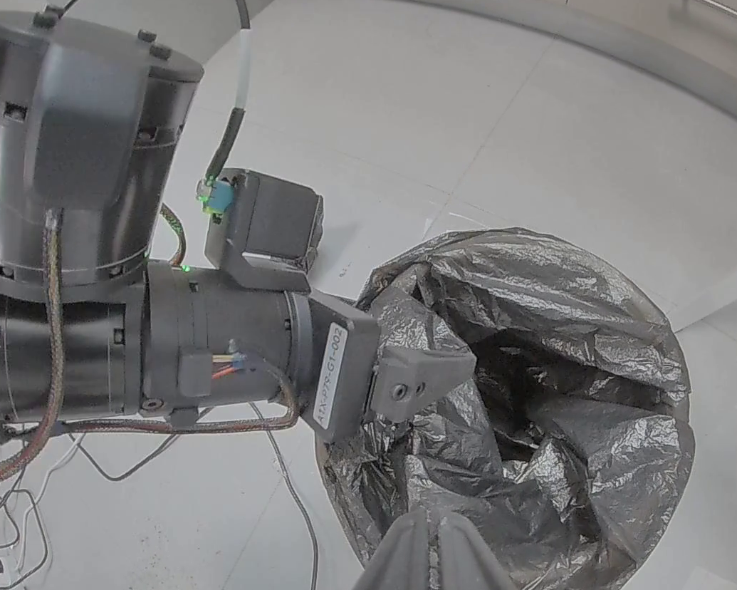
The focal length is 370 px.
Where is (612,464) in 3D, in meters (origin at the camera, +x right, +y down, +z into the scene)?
(0.127, 0.089, 0.155)

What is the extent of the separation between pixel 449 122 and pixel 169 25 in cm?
71.5

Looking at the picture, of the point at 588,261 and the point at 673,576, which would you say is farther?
the point at 673,576

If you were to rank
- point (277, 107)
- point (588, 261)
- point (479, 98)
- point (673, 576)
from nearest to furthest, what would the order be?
point (588, 261) < point (673, 576) < point (479, 98) < point (277, 107)

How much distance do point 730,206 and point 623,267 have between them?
251 mm

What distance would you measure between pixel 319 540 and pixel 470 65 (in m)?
0.84

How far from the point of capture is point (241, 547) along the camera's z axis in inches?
18.07

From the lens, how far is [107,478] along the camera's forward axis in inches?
21.87

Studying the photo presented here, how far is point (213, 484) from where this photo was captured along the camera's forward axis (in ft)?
1.64

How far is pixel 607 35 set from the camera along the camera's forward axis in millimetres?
528

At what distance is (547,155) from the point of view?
1.740ft

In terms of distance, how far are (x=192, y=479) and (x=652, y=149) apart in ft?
3.01

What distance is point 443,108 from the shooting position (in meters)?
0.61

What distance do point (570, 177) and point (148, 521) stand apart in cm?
88.3

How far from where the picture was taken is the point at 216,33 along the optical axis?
2.735ft

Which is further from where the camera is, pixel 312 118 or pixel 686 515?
pixel 312 118

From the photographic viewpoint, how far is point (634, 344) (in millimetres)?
178

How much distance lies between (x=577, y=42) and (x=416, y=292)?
0.73 metres

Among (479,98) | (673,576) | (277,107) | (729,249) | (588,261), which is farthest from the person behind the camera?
(277,107)

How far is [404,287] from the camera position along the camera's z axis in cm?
25.1

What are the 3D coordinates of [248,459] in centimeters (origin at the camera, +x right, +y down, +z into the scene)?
(-18.0, 23.3, 49.8)

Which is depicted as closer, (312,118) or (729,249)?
(729,249)

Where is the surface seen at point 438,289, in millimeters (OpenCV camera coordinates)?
(49, -4, 252)
